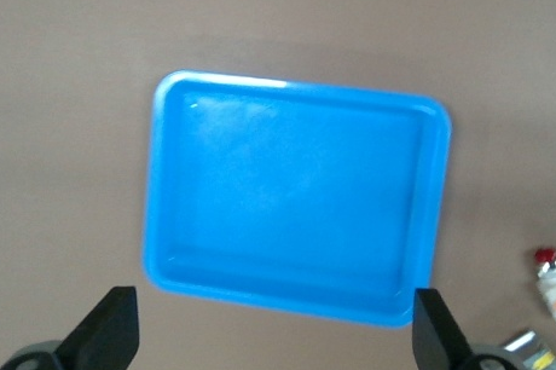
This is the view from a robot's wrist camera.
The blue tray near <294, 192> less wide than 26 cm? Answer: Nope.
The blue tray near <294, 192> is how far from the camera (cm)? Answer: Roughly 56.0 cm from the viewpoint.
